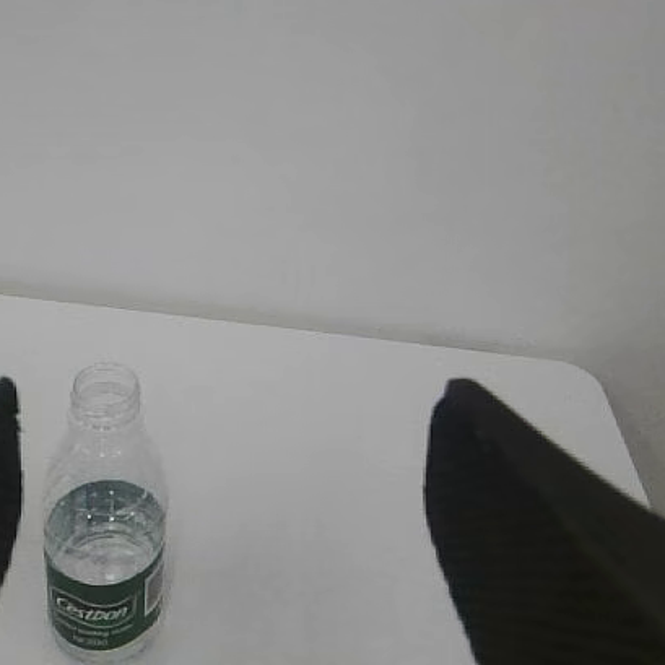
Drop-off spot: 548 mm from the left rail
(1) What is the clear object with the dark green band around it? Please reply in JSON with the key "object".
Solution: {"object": "plastic bottle"}
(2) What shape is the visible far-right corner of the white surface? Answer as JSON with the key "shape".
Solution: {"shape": "rounded"}
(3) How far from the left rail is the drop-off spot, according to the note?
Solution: The note puts the drop-off spot 548 mm from the left rail.
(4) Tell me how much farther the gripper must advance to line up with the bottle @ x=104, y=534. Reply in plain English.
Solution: Looks like 0.173 meters.
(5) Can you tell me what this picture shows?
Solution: An open, clear plastic bottle with a green label stands on a white surface against a pale wall, with dark gripper fingers at the left and right edges.
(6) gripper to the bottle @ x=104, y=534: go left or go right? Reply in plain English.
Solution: Left, that's it.
